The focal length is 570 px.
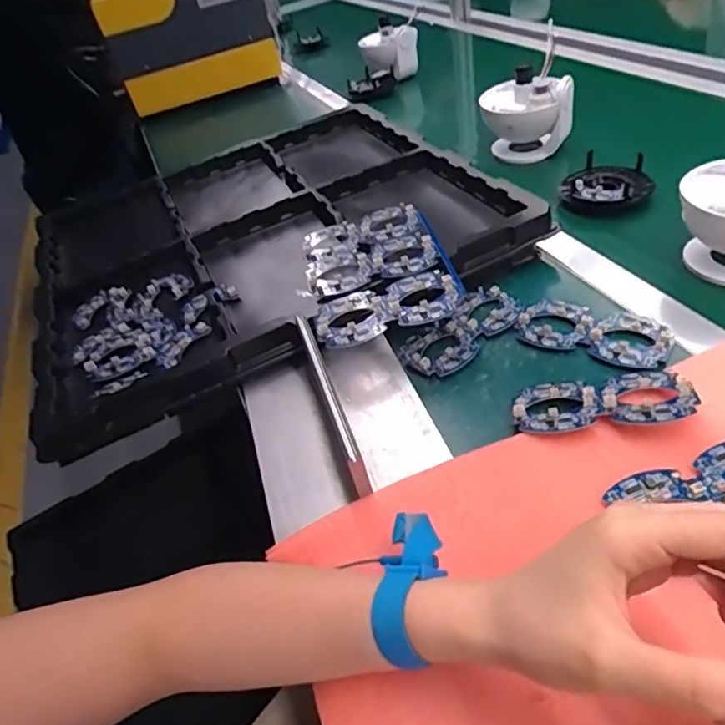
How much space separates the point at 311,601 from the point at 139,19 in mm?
1191

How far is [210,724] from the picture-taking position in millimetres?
705

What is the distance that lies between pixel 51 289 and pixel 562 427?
581 millimetres

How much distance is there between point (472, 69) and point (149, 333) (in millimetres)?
1193

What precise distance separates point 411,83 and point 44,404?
3.099ft

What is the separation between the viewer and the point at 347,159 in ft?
2.863

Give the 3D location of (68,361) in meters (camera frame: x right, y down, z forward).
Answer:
(-0.294, -0.001, 0.576)

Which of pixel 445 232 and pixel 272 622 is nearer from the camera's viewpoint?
pixel 272 622

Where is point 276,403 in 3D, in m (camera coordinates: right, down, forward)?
(-0.076, 0.036, 0.504)

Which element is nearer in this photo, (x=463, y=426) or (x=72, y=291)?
(x=463, y=426)

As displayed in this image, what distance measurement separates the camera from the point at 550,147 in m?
0.767

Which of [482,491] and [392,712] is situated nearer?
[392,712]

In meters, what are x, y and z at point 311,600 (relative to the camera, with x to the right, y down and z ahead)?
(-0.027, 0.128, 0.307)

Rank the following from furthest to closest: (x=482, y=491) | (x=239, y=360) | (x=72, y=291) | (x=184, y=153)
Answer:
(x=184, y=153) > (x=72, y=291) > (x=239, y=360) > (x=482, y=491)

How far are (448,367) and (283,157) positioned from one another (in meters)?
0.523

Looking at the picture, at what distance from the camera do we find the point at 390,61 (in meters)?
1.123

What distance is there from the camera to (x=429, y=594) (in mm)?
275

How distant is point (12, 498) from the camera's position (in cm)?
160.8

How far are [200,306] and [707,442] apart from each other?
47.1 centimetres

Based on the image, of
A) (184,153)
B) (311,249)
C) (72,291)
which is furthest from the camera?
(184,153)

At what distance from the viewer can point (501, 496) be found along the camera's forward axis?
1.254ft

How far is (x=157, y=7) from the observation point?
1.094m

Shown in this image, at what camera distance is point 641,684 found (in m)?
0.193
